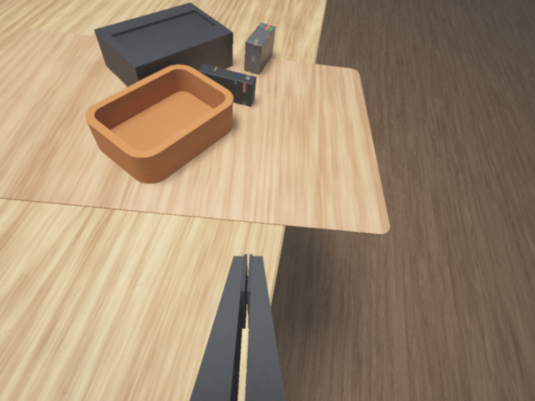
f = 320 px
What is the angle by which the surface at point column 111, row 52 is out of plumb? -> 0°
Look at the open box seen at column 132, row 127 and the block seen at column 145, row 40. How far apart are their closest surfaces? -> 0.006 meters
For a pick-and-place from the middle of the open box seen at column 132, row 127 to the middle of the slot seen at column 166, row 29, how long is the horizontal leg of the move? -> 0.120 meters
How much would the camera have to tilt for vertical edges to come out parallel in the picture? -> 55°
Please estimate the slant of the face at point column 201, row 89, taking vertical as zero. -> 0°
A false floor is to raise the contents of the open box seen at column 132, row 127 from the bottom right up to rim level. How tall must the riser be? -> 0.028 meters
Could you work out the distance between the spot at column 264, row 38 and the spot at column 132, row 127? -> 0.189 meters
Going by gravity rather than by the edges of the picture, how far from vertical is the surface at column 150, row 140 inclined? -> 90°
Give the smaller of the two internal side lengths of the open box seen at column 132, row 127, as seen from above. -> 0.073 meters
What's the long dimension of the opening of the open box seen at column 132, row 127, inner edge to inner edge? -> 0.108 meters
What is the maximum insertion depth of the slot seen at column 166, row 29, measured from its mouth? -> 0.003 meters
